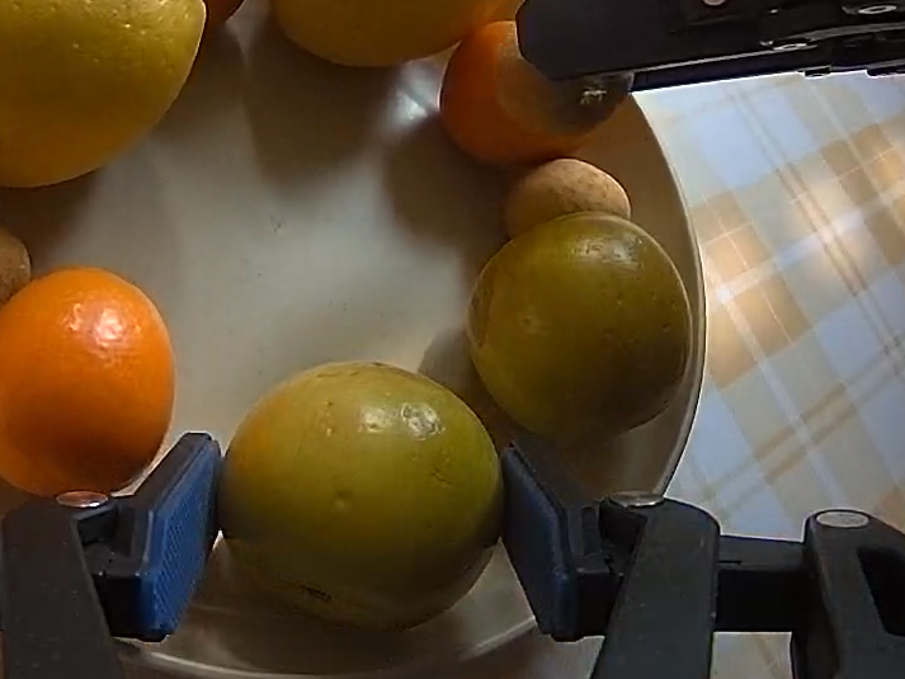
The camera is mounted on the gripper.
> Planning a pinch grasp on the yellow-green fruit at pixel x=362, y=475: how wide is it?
41 mm
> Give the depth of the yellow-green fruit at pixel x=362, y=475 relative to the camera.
That's 128 mm.
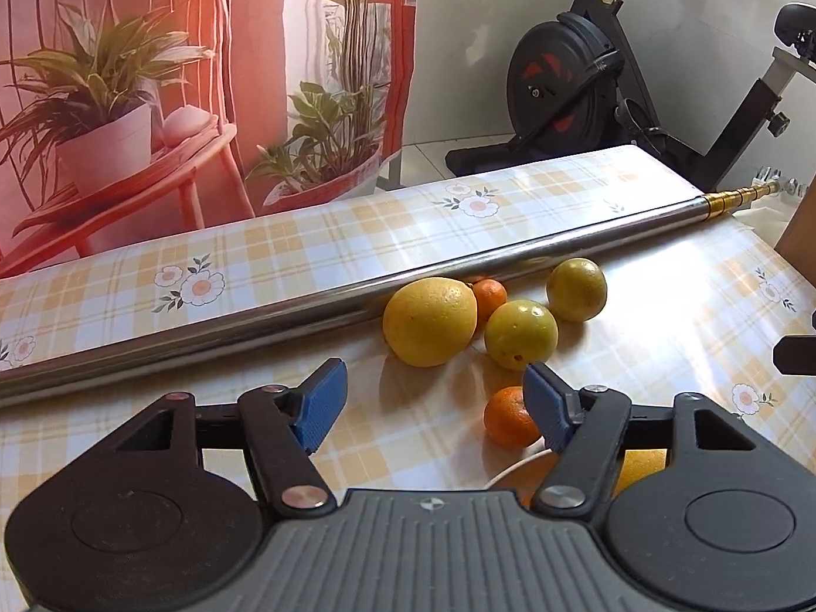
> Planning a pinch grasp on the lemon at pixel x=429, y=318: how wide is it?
57 mm
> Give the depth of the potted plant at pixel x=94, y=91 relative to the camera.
That's 366 mm.
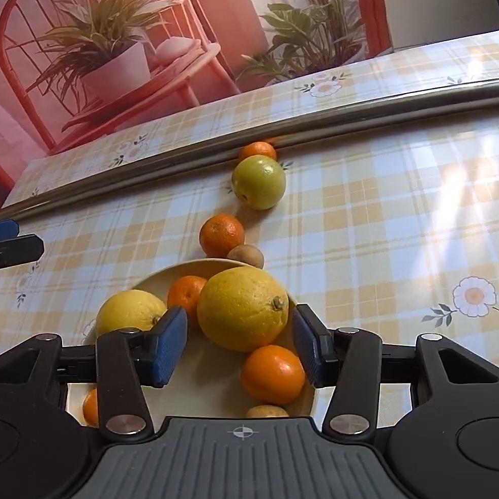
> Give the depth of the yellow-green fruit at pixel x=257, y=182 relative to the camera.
That's 312 mm.
